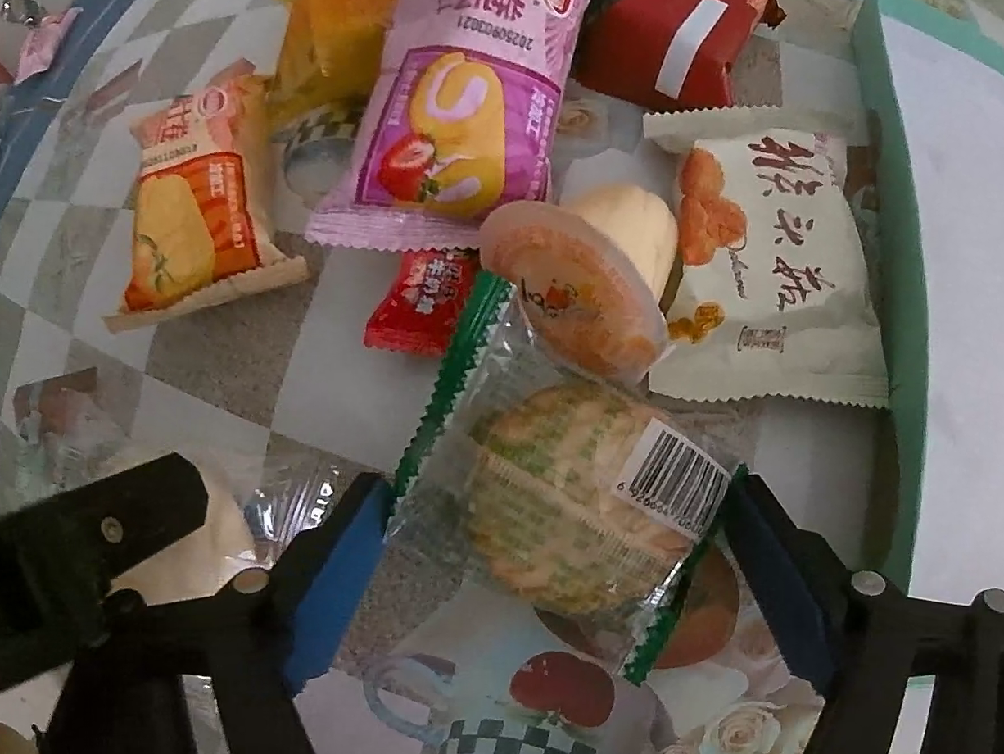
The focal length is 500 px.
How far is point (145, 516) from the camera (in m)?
0.074
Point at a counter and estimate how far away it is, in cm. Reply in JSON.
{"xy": [218, 370], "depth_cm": 13.6}
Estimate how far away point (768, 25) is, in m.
0.157
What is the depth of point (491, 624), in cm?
11.3
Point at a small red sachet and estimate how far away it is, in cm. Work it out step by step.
Position in the image: (418, 301)
Opposite edges: (399, 353), (442, 250)
Size in the image = √((442 − 399)² + (353 − 250)²) = 112 px
Real size ≈ 2.8 cm
Distance from the camera = focal length × real size ÷ size in the image = 500 × 2.8 ÷ 112 = 12.5 cm
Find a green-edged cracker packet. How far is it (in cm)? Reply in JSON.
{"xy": [570, 501], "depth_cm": 9.4}
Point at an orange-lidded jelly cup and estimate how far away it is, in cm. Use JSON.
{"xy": [574, 297], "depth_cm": 10.3}
